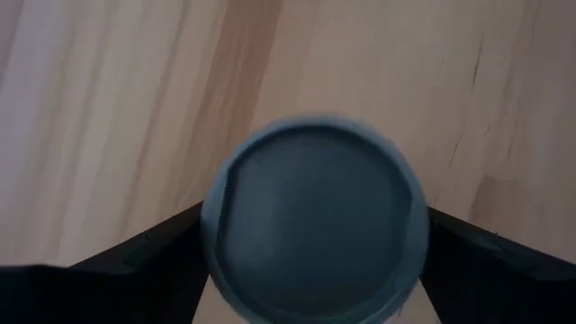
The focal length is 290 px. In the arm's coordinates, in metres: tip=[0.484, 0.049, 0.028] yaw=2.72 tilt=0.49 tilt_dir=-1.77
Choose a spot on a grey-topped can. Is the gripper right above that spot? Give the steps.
Grey-topped can: pixel (314, 219)
Where the gripper would land: (316, 215)
Gap right in the image ≈ 0.000 m
Gap up in the image ≈ 0.000 m
Image right, in the arm's axes = (cos(yaw), sin(yaw)) = (cos(2.72), sin(2.72)) = (-0.912, 0.409)
Image up, in the arm's axes = (-sin(yaw), cos(yaw)) = (-0.409, -0.912)
Move = gap right * image right + gap up * image up = 0.000 * (-0.912, 0.409) + 0.000 * (-0.409, -0.912) = (0.000, 0.000) m
Goal = tip + move = (0.484, 0.049) + (0.000, 0.000) = (0.484, 0.049) m
Distance to move = sqrt(0.000^2 + 0.000^2) = 0.000 m
Lined up (within 0.02 m)? 0.000 < 0.02, so yes
